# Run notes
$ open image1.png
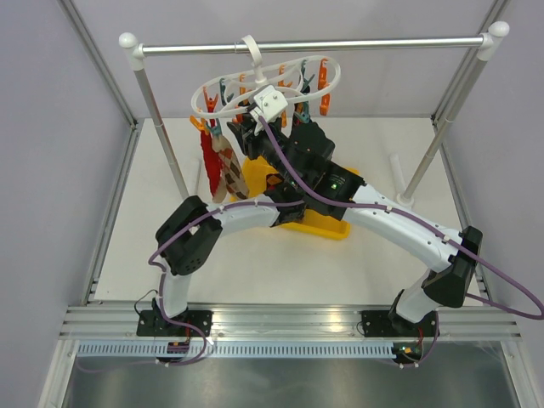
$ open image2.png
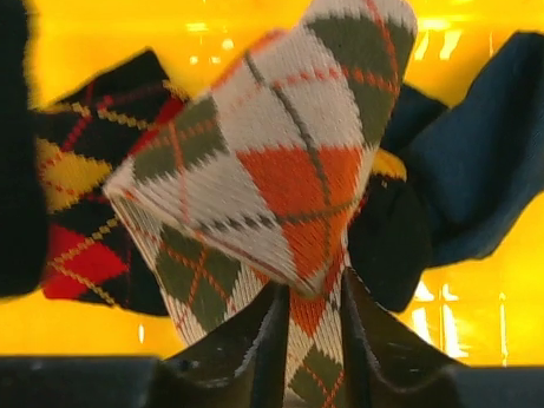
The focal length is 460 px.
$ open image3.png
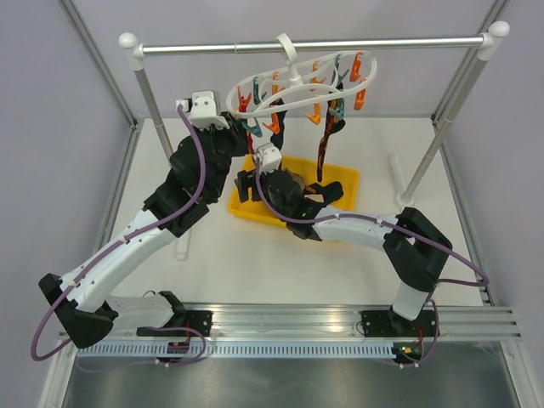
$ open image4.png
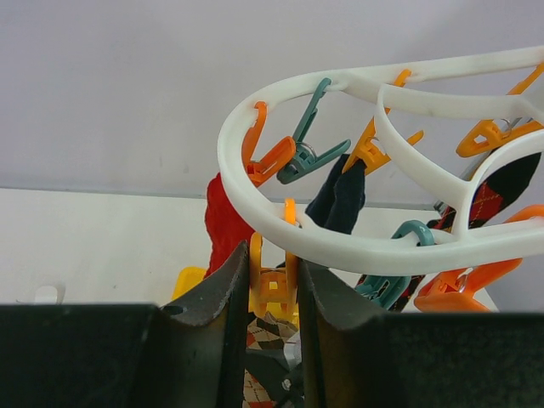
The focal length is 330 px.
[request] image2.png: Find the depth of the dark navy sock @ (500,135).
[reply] 191 mm
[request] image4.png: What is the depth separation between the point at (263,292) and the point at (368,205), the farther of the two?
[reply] 743 mm
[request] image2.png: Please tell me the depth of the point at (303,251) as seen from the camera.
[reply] 125 mm
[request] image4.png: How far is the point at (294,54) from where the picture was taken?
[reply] 541 mm
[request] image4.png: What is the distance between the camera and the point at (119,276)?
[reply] 555 mm
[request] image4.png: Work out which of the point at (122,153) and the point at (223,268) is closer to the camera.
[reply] the point at (223,268)
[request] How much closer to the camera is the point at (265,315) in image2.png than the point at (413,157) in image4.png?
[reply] 26 mm
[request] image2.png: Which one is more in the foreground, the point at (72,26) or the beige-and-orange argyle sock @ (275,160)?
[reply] the beige-and-orange argyle sock @ (275,160)
